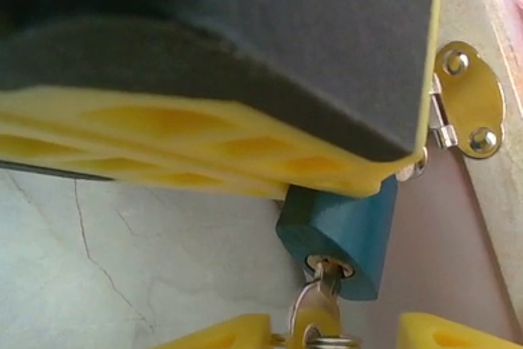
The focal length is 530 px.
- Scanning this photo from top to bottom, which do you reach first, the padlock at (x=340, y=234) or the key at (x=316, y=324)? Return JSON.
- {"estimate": "the padlock"}
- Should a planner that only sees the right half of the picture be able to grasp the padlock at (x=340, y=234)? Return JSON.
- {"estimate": "yes"}
